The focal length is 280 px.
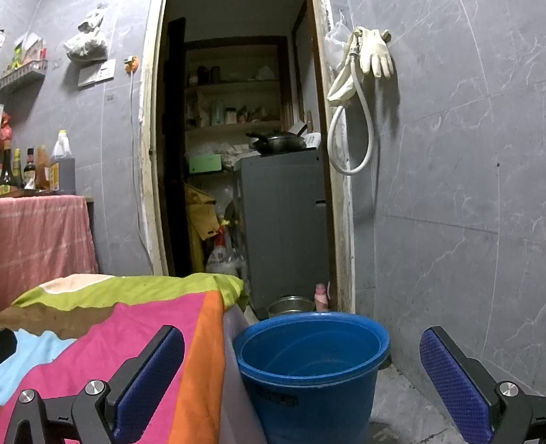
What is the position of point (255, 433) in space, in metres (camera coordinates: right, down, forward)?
(-0.036, 0.328, 0.353)

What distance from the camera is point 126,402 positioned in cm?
6.3

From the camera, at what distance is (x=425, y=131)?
66.2cm

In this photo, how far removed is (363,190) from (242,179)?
22.44 inches

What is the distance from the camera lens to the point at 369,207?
3.380 ft

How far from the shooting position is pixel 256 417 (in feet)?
1.200

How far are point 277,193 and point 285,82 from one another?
128.5 cm

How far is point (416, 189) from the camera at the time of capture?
0.739 meters

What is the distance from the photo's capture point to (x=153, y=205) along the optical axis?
95.4 centimetres

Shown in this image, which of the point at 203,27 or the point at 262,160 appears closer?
the point at 262,160

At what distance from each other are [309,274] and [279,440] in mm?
1075

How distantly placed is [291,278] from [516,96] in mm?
1238

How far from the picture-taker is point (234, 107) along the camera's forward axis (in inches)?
85.85

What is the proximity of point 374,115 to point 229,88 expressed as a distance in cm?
160.1

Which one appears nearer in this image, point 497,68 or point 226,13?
point 497,68

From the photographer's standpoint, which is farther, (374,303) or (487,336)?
(374,303)

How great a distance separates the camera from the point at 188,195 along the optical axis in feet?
6.017

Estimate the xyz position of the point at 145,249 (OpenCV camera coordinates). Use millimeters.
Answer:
(-463, 93, 950)

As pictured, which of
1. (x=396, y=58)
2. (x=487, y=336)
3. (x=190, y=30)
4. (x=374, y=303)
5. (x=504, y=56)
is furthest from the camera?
(x=190, y=30)

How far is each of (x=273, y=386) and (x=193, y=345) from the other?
122 mm

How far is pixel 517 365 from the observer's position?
0.353 meters

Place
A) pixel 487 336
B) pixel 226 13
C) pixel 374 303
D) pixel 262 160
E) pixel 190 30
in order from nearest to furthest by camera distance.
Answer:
1. pixel 487 336
2. pixel 374 303
3. pixel 262 160
4. pixel 226 13
5. pixel 190 30

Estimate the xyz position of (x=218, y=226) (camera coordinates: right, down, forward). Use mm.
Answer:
(-375, 27, 1924)
